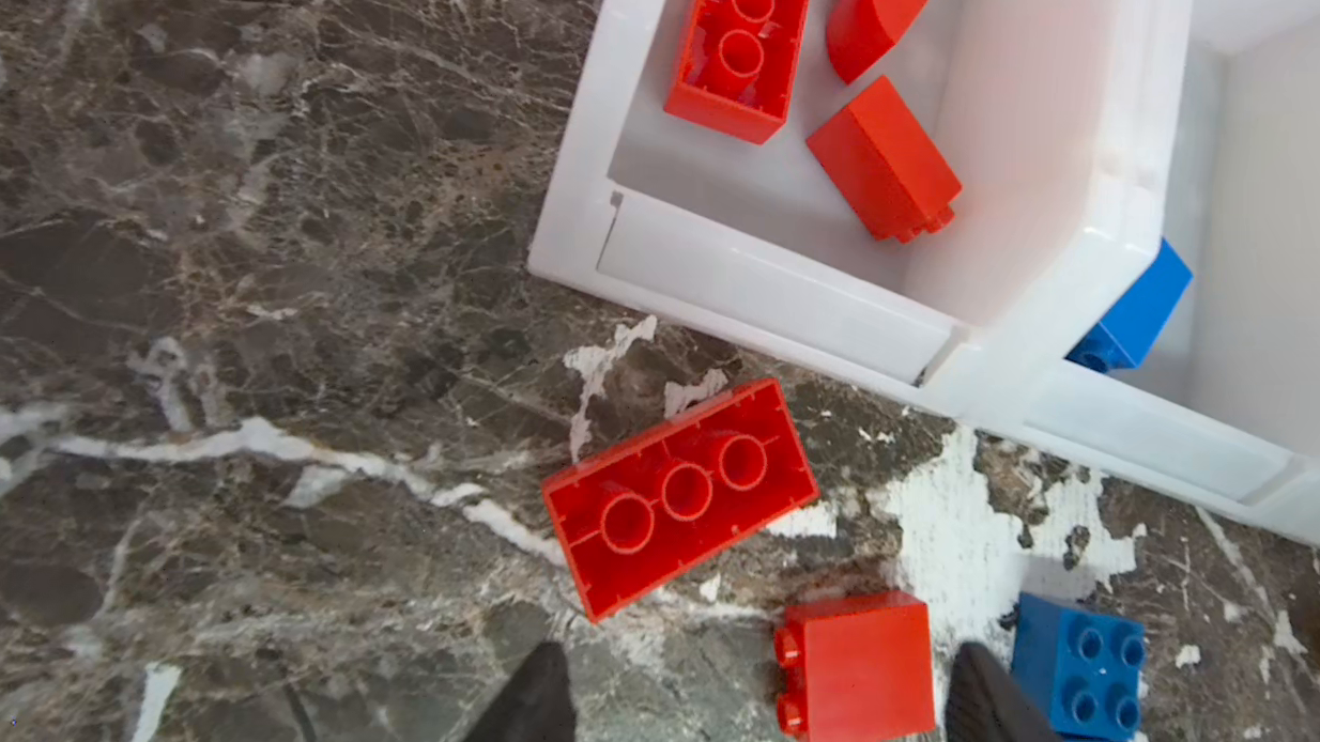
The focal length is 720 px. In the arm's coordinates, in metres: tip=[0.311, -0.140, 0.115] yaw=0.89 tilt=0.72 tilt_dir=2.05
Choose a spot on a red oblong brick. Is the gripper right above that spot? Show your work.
Red oblong brick: at (678, 499)
Where the gripper would land: (629, 564)
Error right in the image: about 0.013 m
Error up in the image: about 0.013 m
Image right, in the arm's axes = (cos(yaw), sin(yaw)) = (cos(0.89), sin(0.89)) = (0.629, 0.777)
Image up, in the arm's axes = (-sin(yaw), cos(yaw)) = (-0.777, 0.629)
Move = error right * image right + error up * image up = 0.013 * (0.629, 0.777) + 0.013 * (-0.777, 0.629) = (-0.002, 0.018) m
Goal = tip + move = (0.311, -0.140) + (-0.002, 0.018) = (0.309, -0.122) m
Length of the move = sqrt((-0.002)^2 + 0.018^2) = 0.018 m
Lined up (within 0.02 m)? 0.018 < 0.02, so yes
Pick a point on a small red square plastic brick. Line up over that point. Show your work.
Small red square plastic brick: at (855, 681)
Where the gripper would land: (629, 564)
Error right in the image: about 0.063 m
Error up in the image: about -0.034 m
Image right, in the arm's axes = (cos(yaw), sin(yaw)) = (cos(0.89), sin(0.89)) = (0.629, 0.777)
Image up, in the arm's axes = (-sin(yaw), cos(yaw)) = (-0.777, 0.629)
Move = error right * image right + error up * image up = 0.063 * (0.629, 0.777) + (-0.034) * (-0.777, 0.629) = (0.066, 0.028) m
Goal = tip + move = (0.311, -0.140) + (0.066, 0.028) = (0.377, -0.112) m
Length of the move = sqrt(0.066^2 + 0.028^2) = 0.072 m
Already lined up (within 0.02 m)? 0.072 >= 0.02, so no
